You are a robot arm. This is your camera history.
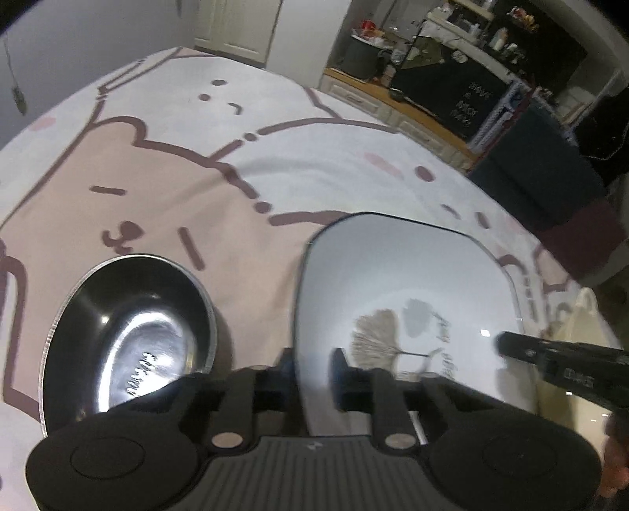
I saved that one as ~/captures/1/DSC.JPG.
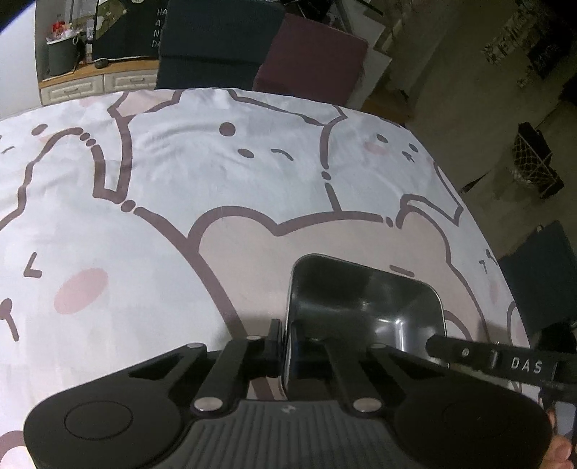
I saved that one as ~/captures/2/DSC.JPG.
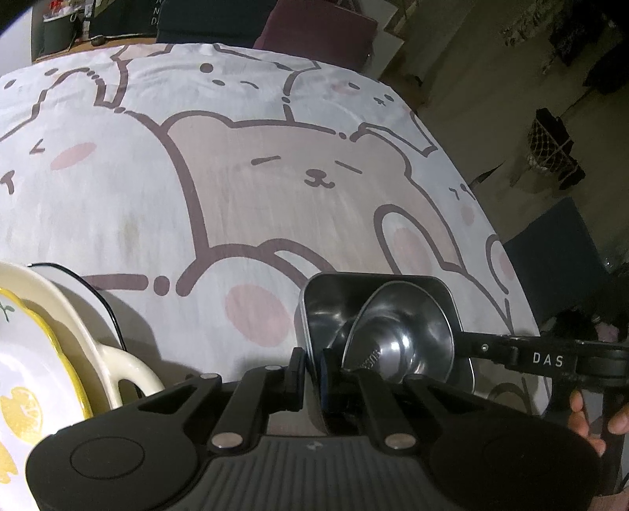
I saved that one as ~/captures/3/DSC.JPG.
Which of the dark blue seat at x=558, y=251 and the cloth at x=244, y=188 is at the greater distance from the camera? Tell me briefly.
Farther: the dark blue seat

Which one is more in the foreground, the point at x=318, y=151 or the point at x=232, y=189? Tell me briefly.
The point at x=232, y=189 is nearer the lens.

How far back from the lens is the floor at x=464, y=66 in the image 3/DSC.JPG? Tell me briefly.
Around 188 cm.

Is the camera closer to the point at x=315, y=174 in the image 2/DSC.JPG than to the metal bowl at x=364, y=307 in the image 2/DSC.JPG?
no

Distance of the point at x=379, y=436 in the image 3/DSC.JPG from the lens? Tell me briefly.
Maybe 6 cm.

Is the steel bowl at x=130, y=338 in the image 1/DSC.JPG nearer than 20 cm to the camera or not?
yes

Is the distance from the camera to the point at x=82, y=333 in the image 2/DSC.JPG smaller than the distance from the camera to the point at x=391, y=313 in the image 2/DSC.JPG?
yes

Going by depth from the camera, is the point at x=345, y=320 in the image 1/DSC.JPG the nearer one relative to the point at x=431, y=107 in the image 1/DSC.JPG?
yes

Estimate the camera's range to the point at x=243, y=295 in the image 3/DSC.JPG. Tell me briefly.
21 cm.

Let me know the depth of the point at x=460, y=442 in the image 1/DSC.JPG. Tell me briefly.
5 cm or so.

